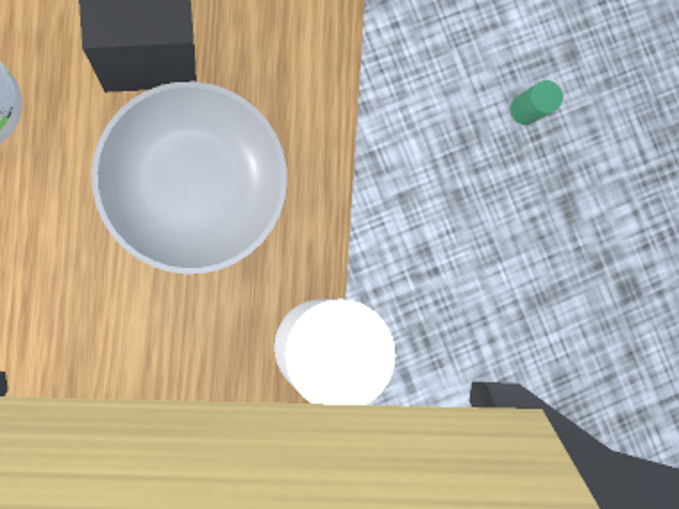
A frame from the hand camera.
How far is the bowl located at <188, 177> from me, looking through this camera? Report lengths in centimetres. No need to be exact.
36 centimetres
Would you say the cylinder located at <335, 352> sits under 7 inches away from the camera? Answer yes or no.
no
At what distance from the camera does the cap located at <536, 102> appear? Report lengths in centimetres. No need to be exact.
38 centimetres
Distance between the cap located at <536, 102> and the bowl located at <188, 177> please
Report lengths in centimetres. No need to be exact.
19 centimetres
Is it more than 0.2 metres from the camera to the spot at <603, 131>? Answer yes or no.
yes
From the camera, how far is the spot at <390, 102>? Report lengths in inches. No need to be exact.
15 inches
